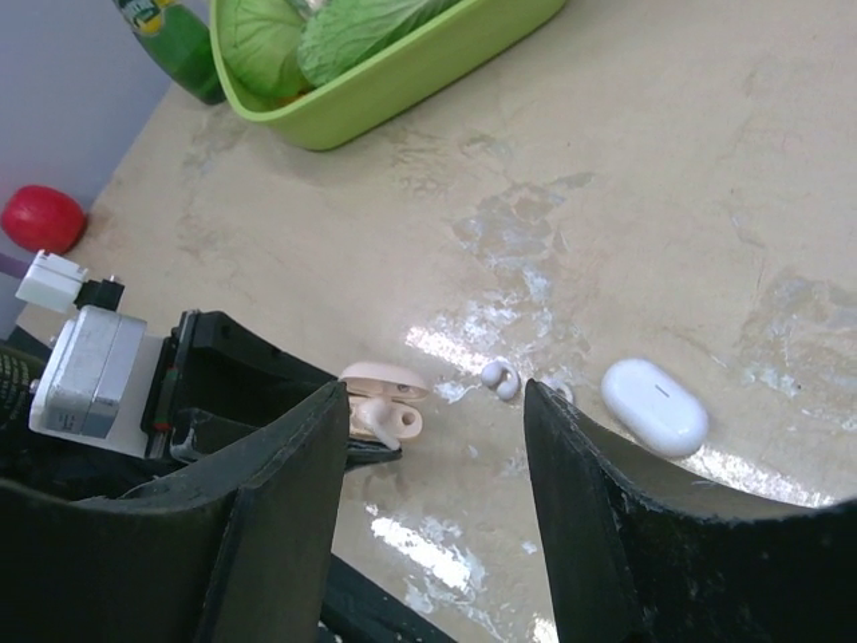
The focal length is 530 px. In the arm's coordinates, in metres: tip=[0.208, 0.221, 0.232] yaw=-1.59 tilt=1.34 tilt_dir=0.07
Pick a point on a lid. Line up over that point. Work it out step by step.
Lid: pixel (367, 378)
Spot straight below the gripper: (565, 493)
Error right in the picture ≈ -0.081 m
Error up in the picture ≈ 0.049 m
Picture right, in the arm's axes = (cos(yaw), sin(yaw)) = (cos(-1.59), sin(-1.59)) = (-0.019, -1.000)
Picture up, in the arm's axes = (-sin(yaw), cos(yaw)) = (1.000, -0.019)
Move = error right × picture right + error up × picture up = -0.081 × (-0.019, -1.000) + 0.049 × (1.000, -0.019) = (0.051, 0.080) m
New position = tip + move = (0.208, 0.221) + (0.051, 0.080) = (0.259, 0.301) m
Length of the move = √(0.051² + 0.080²) = 0.095 m
Lined up before moving (within 0.02 m)? 0.095 ≥ 0.02, so no
